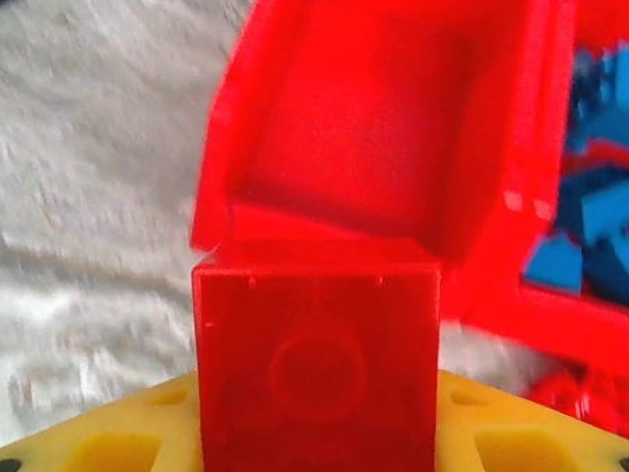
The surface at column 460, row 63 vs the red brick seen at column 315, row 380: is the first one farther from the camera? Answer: yes
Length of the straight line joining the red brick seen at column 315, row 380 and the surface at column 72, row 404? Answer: 20.5 cm
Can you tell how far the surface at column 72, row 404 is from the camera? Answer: 23.6 cm
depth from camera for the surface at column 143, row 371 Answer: 24.3 cm
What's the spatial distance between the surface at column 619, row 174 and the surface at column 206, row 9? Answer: 23.5 cm
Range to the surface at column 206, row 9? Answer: 29.9 cm
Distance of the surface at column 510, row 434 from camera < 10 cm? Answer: yes
